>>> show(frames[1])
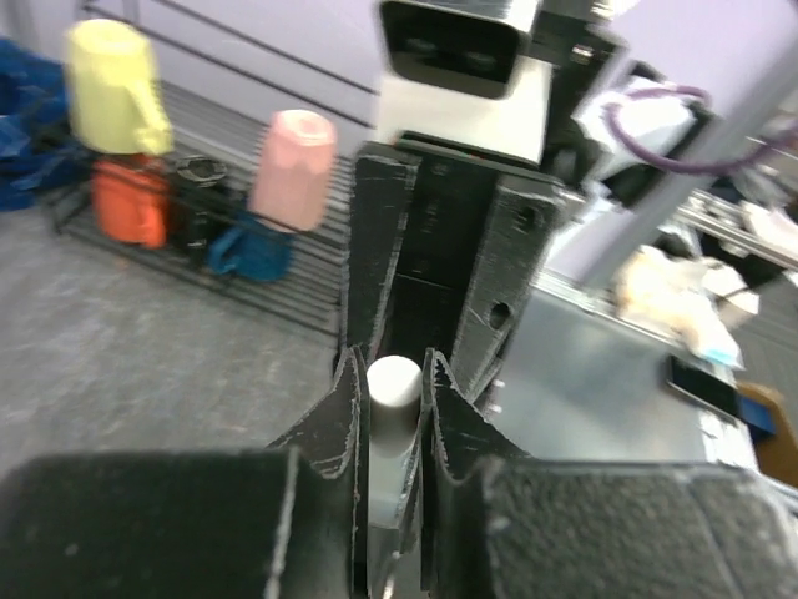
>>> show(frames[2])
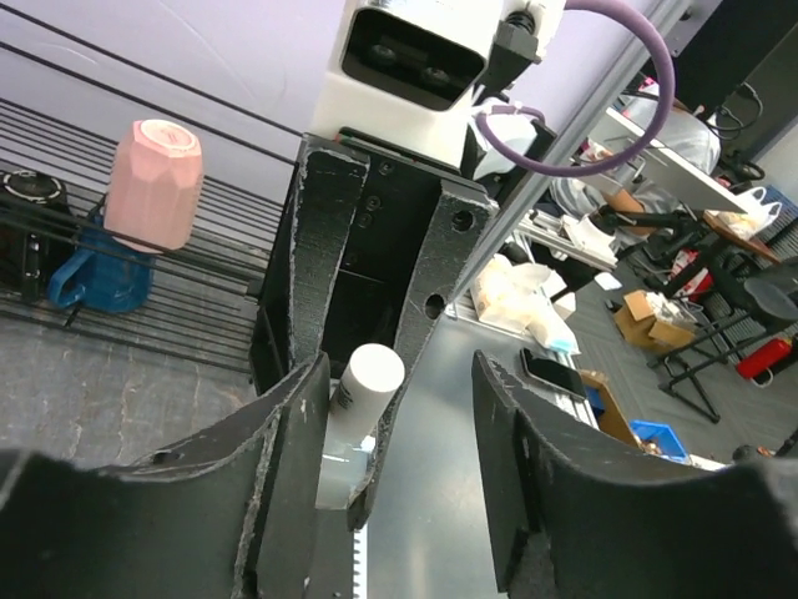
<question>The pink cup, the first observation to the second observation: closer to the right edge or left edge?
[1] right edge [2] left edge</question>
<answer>2</answer>
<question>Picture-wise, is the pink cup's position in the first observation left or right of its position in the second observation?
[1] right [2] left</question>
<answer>1</answer>
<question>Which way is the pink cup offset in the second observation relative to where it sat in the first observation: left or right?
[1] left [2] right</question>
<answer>1</answer>
